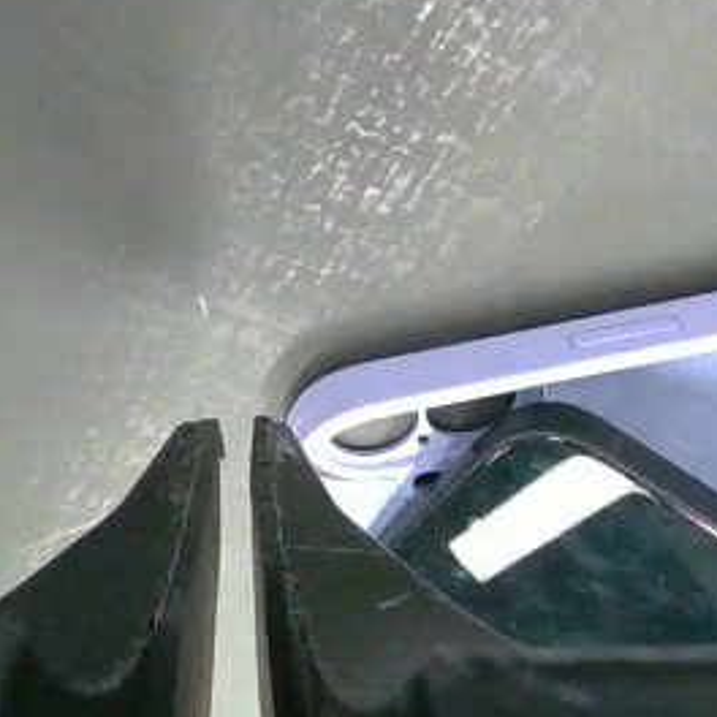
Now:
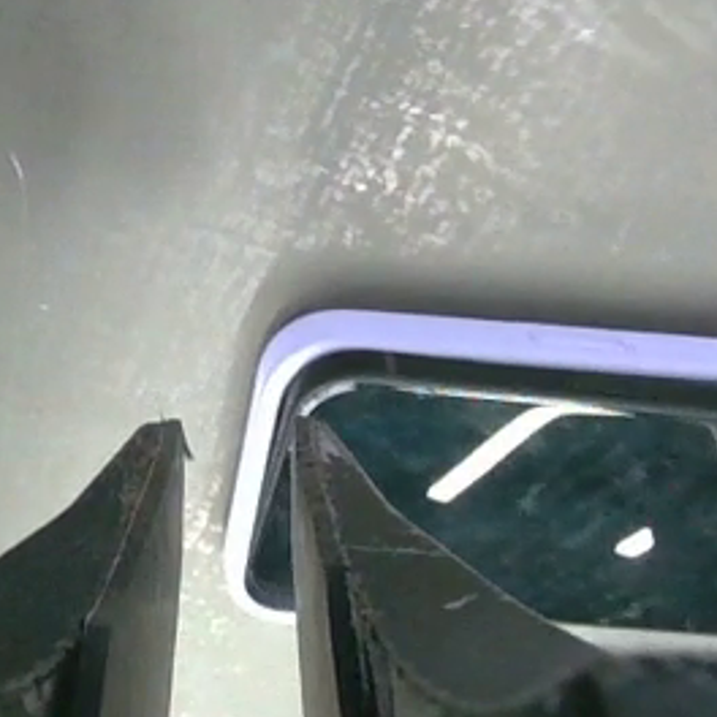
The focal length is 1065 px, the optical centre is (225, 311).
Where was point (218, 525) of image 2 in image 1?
hidden
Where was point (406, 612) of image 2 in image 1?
on the gripper
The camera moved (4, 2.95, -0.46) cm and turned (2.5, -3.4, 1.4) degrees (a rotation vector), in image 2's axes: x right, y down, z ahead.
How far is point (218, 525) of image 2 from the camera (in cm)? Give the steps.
Same point in image 1: hidden, so can't triangulate
Estimated depth: about 22.7 cm
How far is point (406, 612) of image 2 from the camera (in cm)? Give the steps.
Same point in image 1: it moves with the camera, so can't triangulate
Estimated depth: about 8.1 cm
